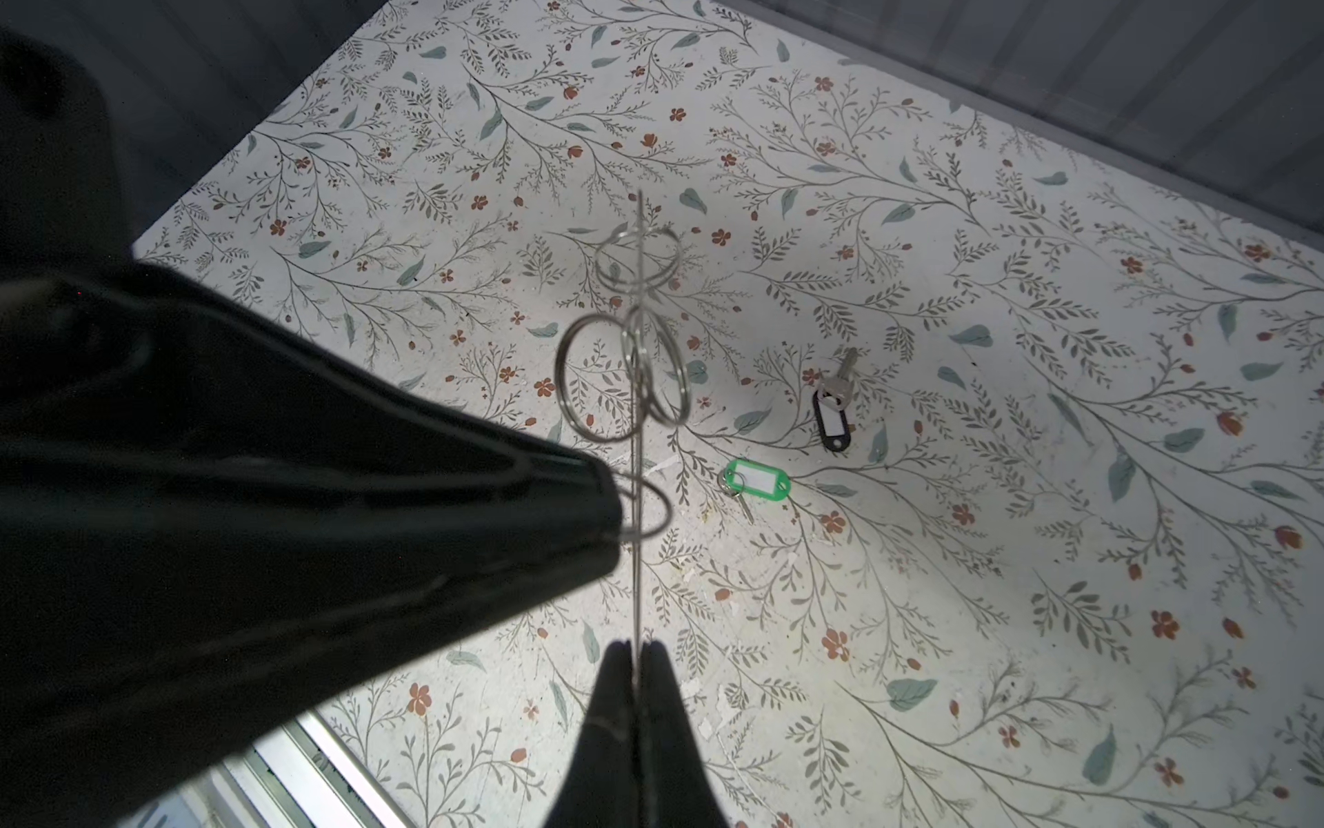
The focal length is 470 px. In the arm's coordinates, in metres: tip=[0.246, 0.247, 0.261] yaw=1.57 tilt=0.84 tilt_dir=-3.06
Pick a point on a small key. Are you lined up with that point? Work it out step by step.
Small key: at (834, 389)
Spot straight below the gripper: (666, 614)
Offset right in the picture: about 0.136 m
Offset up in the picture: about 0.151 m
Picture right, in the arm's axes = (cos(yaw), sin(yaw)) = (cos(1.57), sin(1.57)) = (0.001, 1.000)
Picture up, in the arm's axes = (-sin(yaw), cos(yaw)) = (-1.000, 0.001)
Move = offset right * picture right + offset up * picture up = 0.136 * (0.001, 1.000) + 0.151 * (-1.000, 0.001) = (-0.151, 0.136) m
New position = tip + move = (0.246, 0.247) + (-0.151, 0.136) = (0.095, 0.383) m
Distance to move = sqrt((-0.151)^2 + 0.136^2) = 0.203 m
Lined up (within 0.02 m)? 0.203 >= 0.02, so no
